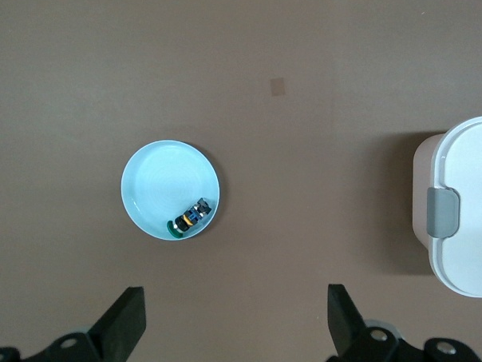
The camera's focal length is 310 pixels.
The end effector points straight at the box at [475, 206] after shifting 27.9 centimeters to the right and 0.2 centimeters up.
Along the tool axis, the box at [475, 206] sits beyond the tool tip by 21.7 centimeters.
